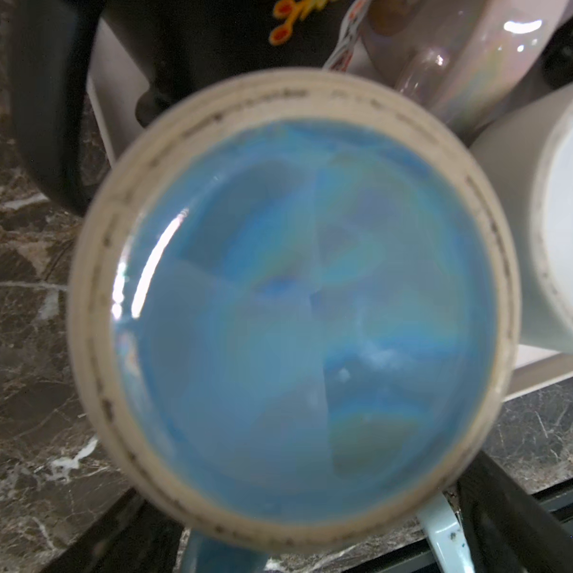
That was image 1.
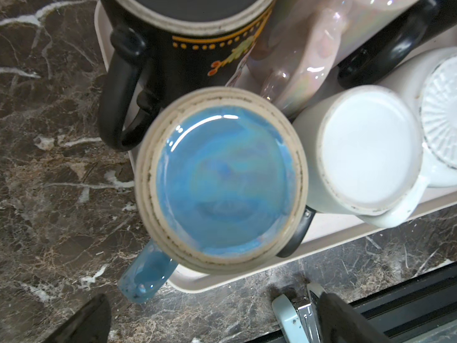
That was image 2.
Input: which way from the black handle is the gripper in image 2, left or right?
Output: left
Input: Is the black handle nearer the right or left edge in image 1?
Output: left
